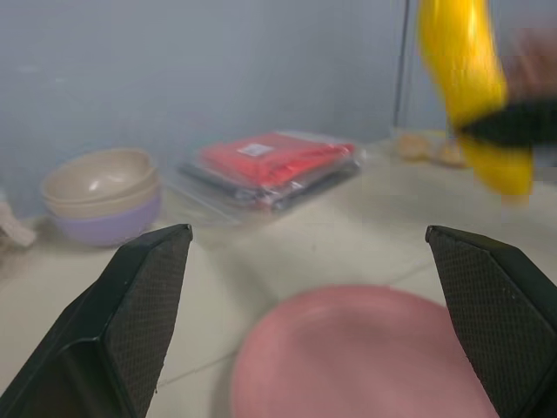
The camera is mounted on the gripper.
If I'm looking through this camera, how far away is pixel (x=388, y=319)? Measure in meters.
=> It's 0.293 meters away.
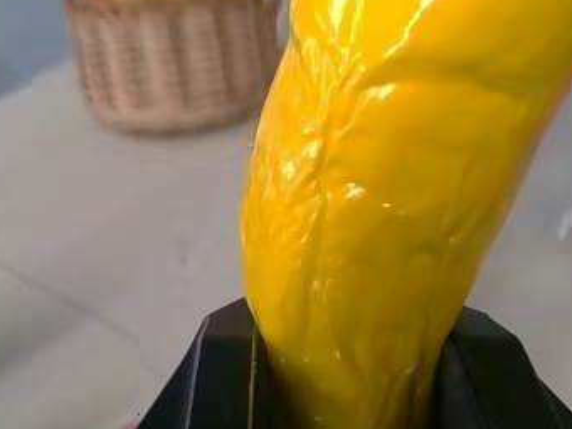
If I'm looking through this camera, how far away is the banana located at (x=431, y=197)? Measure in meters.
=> It's 0.064 meters away.
